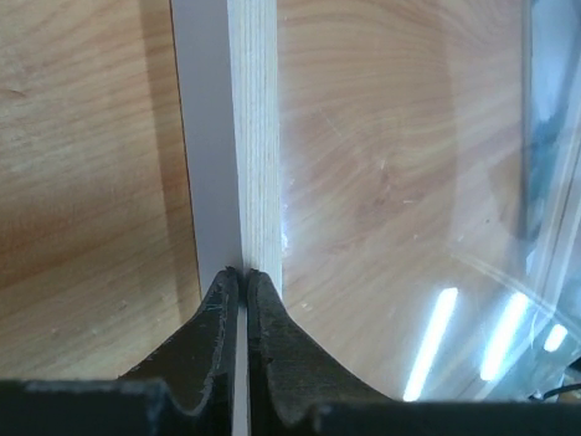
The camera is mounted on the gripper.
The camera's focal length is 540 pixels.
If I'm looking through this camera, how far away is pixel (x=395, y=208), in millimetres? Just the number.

253

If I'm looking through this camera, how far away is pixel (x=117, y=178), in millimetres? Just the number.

127

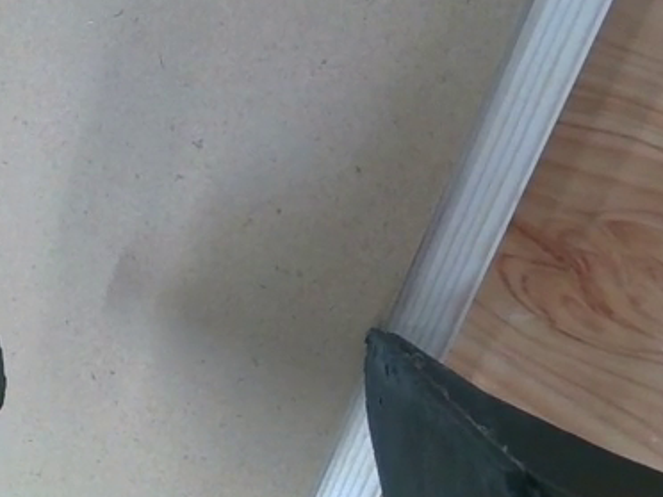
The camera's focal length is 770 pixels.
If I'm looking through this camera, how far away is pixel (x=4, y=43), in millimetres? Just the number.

175

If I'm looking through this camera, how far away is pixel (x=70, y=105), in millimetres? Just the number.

173

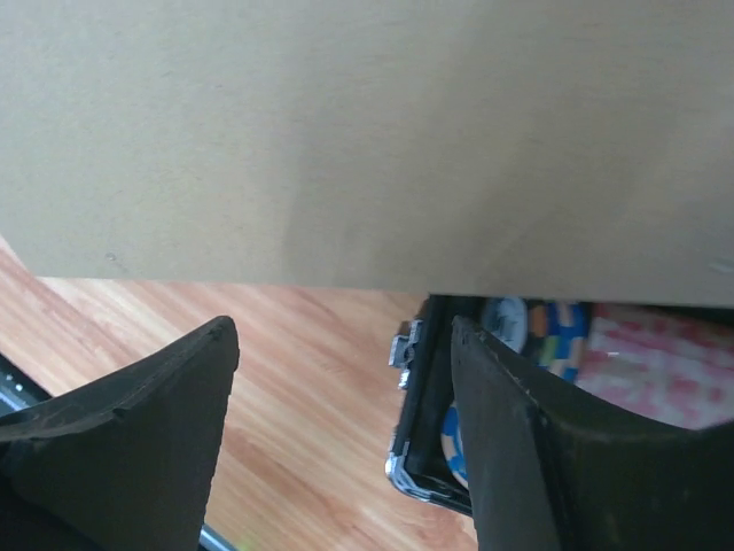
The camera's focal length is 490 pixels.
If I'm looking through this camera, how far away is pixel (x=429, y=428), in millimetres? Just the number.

185

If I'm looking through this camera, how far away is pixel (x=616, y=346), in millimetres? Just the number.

148

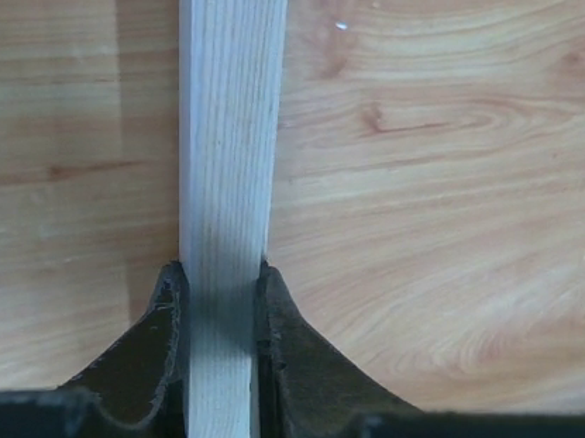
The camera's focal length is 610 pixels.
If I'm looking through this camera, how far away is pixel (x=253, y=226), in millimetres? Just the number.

130

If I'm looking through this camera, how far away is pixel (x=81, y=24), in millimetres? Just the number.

113

